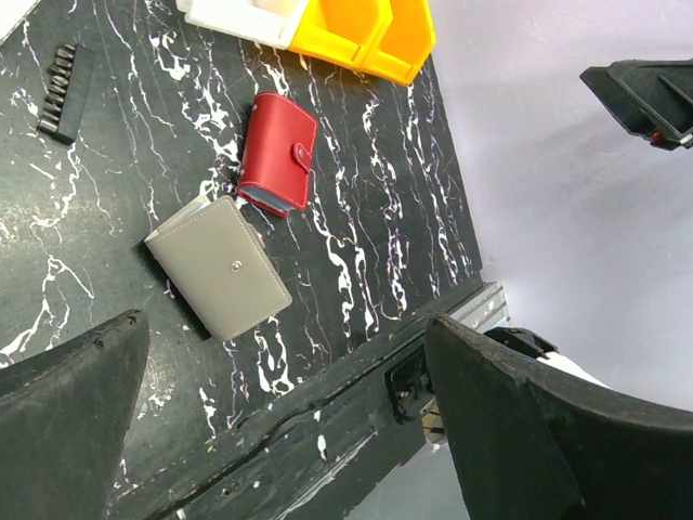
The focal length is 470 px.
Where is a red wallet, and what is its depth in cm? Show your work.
Position in the image: (273, 181)
Opposite edges: (269, 211), (289, 99)
Size in the image = √((289 − 269)² + (211 − 99)²) = 114 px
True size ≈ 11.2 cm
Distance from the camera = focal length × true size / size in the image = 470 × 11.2 / 114 = 46.2 cm
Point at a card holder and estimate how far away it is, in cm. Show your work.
Position in the image: (204, 244)
Opposite edges: (181, 293), (260, 238)
Size in the image = √((260 − 181)² + (293 − 238)²) = 96 px
True size ≈ 7.7 cm
Distance from the camera = focal length × true size / size in the image = 470 × 7.7 / 96 = 37.7 cm
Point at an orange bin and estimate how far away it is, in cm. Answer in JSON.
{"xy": [343, 26], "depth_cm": 56.2}
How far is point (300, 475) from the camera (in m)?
0.46
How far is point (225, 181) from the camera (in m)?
0.44
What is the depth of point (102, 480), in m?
0.11
